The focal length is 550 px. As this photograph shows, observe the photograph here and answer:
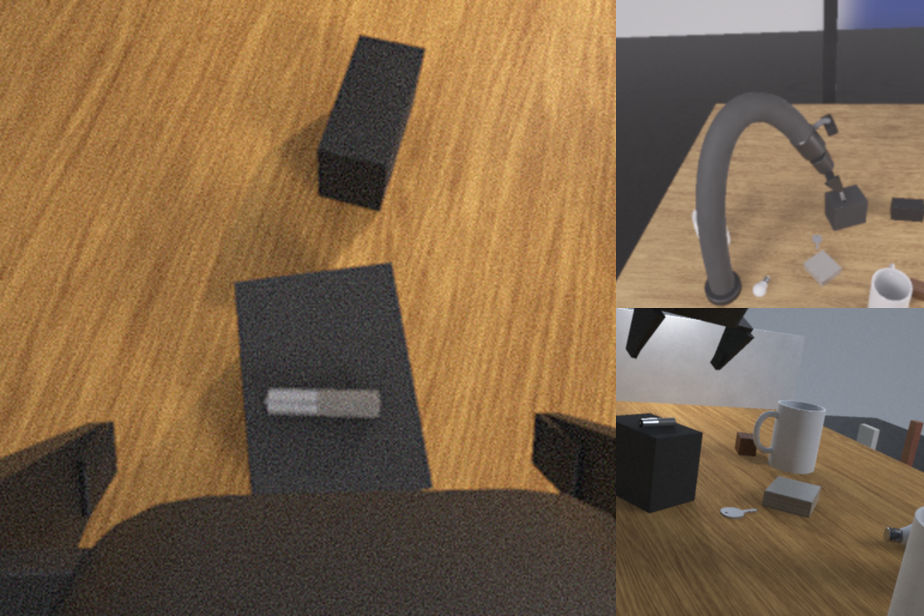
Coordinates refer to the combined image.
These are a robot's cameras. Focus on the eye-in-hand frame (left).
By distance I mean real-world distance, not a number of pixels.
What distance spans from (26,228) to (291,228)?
0.175 metres

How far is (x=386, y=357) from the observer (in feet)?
0.755

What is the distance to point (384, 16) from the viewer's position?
0.400 meters

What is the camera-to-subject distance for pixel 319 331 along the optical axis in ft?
0.770

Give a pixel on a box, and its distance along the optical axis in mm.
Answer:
[329, 353], 231 mm

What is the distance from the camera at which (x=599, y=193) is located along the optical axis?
13.70 inches

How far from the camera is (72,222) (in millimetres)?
356

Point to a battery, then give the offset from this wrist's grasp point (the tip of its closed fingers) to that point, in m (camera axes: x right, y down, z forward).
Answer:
(324, 403), offset (0.002, 0.002, 0.073)

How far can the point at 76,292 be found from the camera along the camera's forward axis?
34.0 cm

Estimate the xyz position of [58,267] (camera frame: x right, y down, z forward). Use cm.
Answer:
(-15.9, -2.6, 34.6)

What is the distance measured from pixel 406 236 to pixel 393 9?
0.598 ft

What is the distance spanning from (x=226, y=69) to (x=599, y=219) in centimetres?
26.8

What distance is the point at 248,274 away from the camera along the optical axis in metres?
0.340

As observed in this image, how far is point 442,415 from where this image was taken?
30.8 cm

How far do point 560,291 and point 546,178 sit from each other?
0.250 ft

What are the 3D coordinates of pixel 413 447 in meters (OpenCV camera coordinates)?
(0.041, 0.055, 0.218)
